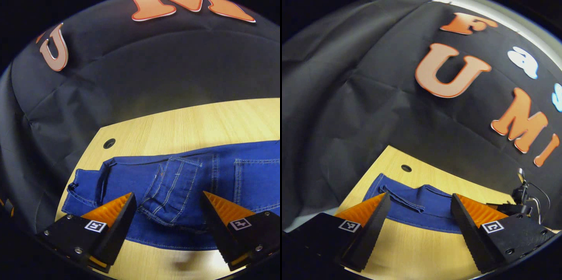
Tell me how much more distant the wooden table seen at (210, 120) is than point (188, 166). 10.7 cm
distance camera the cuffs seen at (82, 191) 29.1 cm
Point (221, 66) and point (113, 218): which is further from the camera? Point (221, 66)
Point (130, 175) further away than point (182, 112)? No
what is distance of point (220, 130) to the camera 27.6 cm
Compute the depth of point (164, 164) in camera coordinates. 24.9 cm
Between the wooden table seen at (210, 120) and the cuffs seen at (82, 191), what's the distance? 43.4 cm
